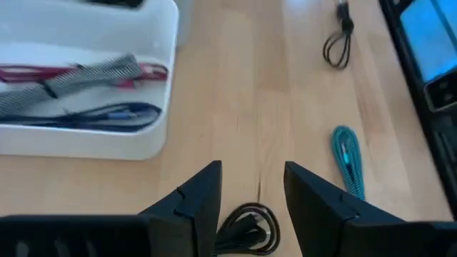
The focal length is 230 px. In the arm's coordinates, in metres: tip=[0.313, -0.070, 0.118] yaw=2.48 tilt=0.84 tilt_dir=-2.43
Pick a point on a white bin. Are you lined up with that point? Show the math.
White bin: pixel (56, 33)
Where the gripper would land if lowered vertically: (215, 209)
Offset right in the image ≈ -0.170 m
Offset up in the image ≈ 0.160 m
Image right, in the arm's axes = (cos(yaw), sin(yaw)) = (cos(2.48), sin(2.48)) = (-0.789, 0.614)
Image up, in the arm's axes = (-sin(yaw), cos(yaw)) = (-0.614, -0.789)
Move = offset right · image right + offset up · image up = -0.170 · (-0.789, 0.614) + 0.160 · (-0.614, -0.789) = (0.036, -0.231) m
Target = tip + move = (0.313, -0.070) + (0.036, -0.231) = (0.349, -0.301) m
Length of the move = √(0.036² + (-0.231)²) = 0.234 m
Lined up (within 0.02 m)? 0.234 ≥ 0.02, so no
